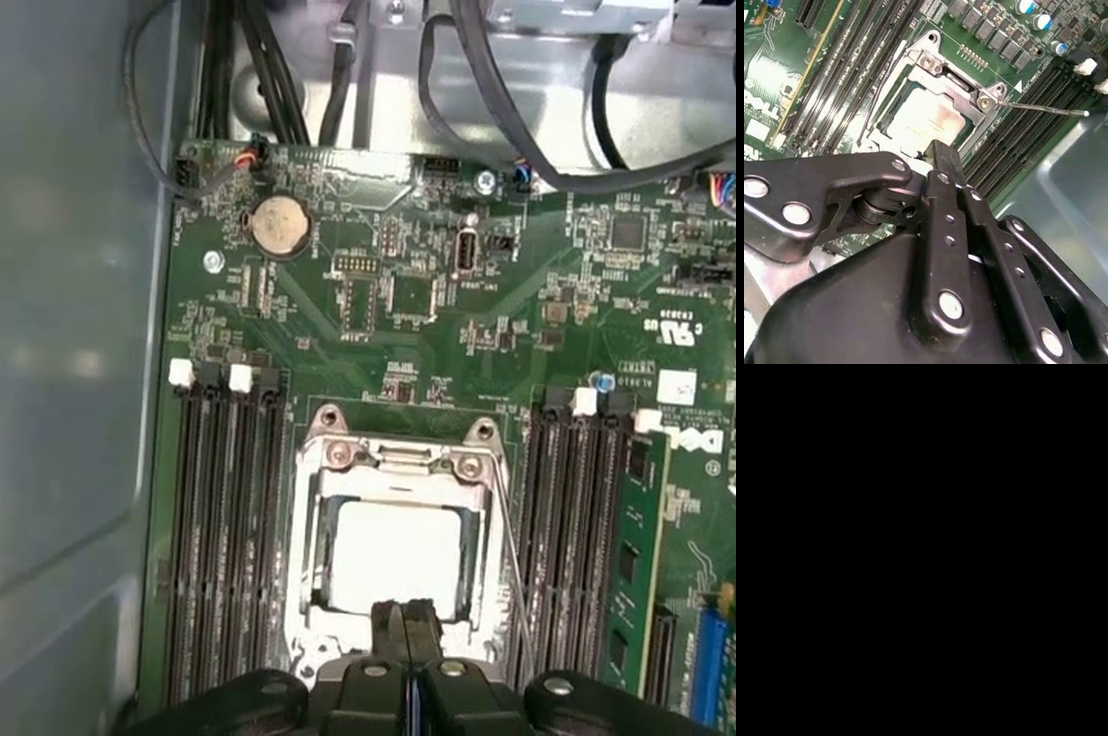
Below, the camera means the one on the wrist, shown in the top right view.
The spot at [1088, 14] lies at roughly 183mm from the camera.
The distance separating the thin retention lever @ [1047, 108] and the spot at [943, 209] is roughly 97mm.
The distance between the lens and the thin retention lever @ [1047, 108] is 159mm.
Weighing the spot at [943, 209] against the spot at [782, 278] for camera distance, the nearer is the spot at [782, 278].
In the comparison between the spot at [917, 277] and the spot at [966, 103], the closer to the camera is the spot at [917, 277].
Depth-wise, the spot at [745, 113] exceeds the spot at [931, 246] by 121mm.
